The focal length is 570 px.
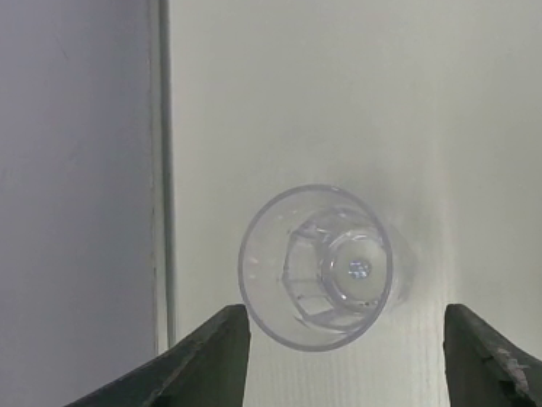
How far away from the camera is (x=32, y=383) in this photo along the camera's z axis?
1.237 feet

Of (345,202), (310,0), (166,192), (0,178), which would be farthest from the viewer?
(166,192)

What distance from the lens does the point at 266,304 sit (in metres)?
0.307

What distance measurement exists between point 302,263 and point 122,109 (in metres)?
0.219

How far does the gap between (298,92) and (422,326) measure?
0.180 metres

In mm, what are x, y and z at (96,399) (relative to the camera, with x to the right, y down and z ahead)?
(-27, 31, 91)

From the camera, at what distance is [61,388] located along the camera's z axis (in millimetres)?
397

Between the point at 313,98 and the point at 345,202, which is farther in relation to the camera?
the point at 313,98

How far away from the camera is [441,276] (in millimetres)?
339

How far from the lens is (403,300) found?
348 millimetres

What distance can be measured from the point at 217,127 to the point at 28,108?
0.123 metres

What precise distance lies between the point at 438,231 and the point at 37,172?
0.875 ft

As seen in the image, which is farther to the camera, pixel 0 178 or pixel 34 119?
pixel 34 119

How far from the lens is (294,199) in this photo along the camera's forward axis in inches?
11.80

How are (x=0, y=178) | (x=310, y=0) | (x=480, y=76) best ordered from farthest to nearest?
(x=310, y=0) > (x=0, y=178) > (x=480, y=76)

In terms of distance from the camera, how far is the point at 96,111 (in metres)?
0.456

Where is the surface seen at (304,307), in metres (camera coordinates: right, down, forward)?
(0.020, 0.061, 0.332)

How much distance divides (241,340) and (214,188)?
0.948 ft

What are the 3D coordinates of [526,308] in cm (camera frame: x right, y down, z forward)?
(15.0, 6.2, 31.3)

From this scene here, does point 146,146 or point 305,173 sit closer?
point 305,173

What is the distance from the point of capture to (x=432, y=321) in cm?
33.8

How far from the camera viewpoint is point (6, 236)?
1.233ft

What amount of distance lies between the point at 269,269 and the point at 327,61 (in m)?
0.157
